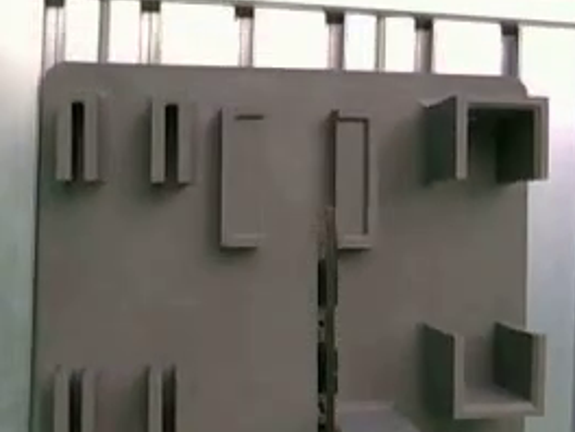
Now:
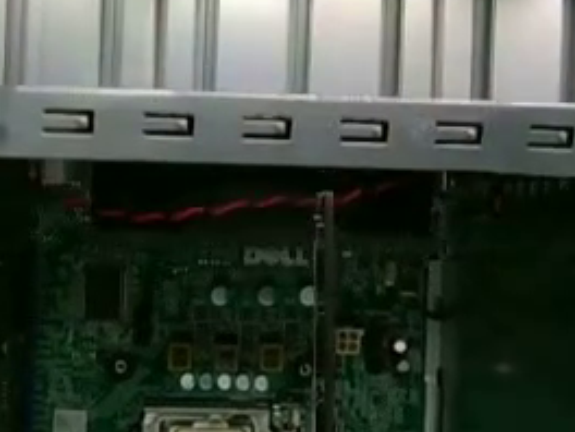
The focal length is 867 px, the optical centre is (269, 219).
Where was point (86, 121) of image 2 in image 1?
out of view
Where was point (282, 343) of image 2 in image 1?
out of view
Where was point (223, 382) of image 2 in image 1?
out of view
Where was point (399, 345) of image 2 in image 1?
out of view
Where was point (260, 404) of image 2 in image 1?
out of view
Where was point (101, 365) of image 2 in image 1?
out of view
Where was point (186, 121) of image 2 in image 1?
out of view
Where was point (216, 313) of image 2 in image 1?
out of view
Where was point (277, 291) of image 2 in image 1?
out of view
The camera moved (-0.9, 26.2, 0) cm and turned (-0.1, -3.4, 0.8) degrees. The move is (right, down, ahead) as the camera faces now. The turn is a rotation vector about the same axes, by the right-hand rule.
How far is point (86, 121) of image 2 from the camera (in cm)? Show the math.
Same point in image 1: out of view, so can't triangulate
Depth ≈ 19.2 cm
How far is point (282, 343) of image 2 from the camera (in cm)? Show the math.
Same point in image 1: out of view, so can't triangulate
Depth ≈ 35.5 cm
